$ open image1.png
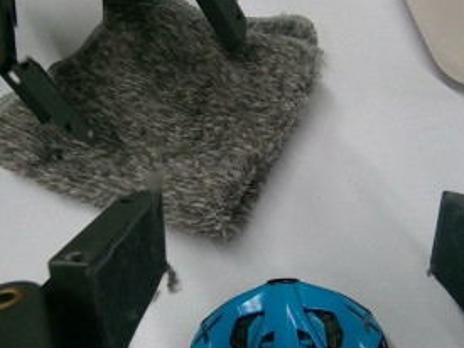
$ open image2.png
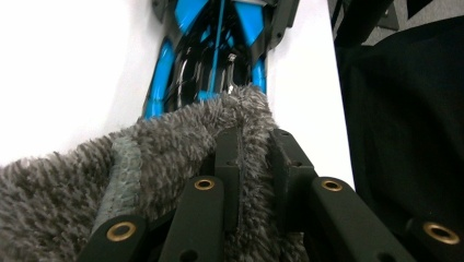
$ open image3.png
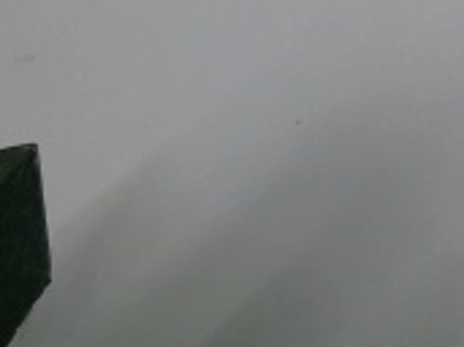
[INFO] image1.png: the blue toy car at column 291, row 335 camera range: 12 cm
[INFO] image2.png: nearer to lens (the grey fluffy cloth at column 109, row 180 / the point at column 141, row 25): the grey fluffy cloth at column 109, row 180
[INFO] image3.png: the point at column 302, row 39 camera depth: 16 cm
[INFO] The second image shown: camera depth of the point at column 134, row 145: 10 cm
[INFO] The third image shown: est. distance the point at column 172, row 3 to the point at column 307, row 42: 4 cm
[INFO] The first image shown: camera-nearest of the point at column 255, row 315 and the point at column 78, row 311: the point at column 78, row 311
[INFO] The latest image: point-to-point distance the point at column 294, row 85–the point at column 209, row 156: 3 cm
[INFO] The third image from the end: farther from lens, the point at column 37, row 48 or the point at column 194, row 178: the point at column 37, row 48
